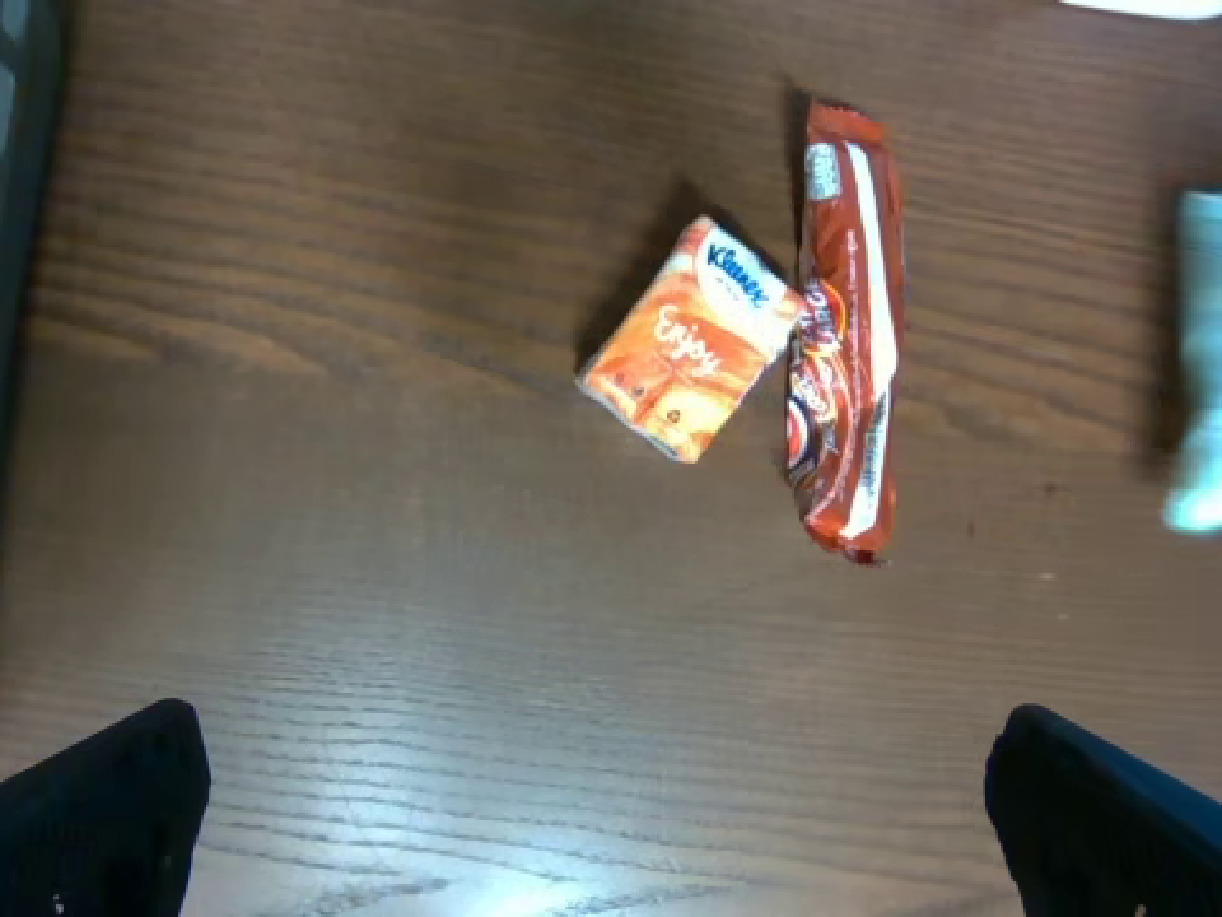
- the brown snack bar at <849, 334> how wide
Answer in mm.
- 37 millimeters
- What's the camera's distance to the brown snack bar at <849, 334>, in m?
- 0.304 meters
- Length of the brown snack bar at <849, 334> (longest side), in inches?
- 6.5 inches
